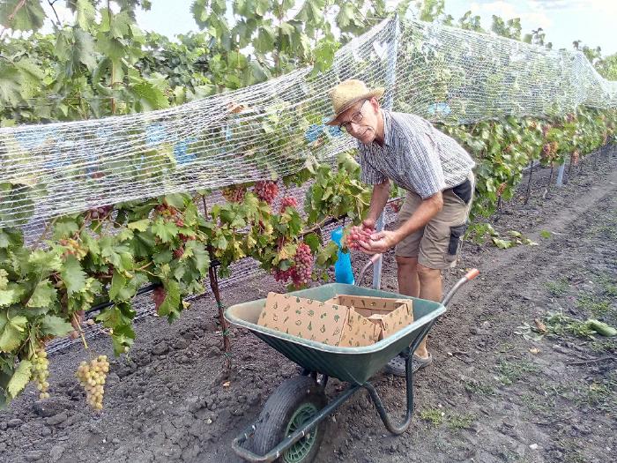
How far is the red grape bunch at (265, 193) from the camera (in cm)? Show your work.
Endpoints: (253, 191), (278, 191)
Real span ≈ 15.0 cm
Span in the image = 278 - 253 = 25 px
Focal length ≈ 500 px
Distance from the camera = focal length × real span / span in the image = 500 × 15.0 / 25 = 300.0 cm
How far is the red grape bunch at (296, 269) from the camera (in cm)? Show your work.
Endpoints: (275, 280), (310, 248)
Real span ≈ 29.6 cm
Span in the image = √((310 - 275)² + (280 - 248)²) = 47 px
Distance from the camera = focal length × real span / span in the image = 500 × 29.6 / 47 = 314.9 cm
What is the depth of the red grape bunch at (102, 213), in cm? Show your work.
Endpoints: (89, 214), (113, 210)
Real span ≈ 10.8 cm
Span in the image = √((113 - 89)² + (214 - 210)²) = 24 px
Distance from the camera = focal length × real span / span in the image = 500 × 10.8 / 24 = 225.0 cm
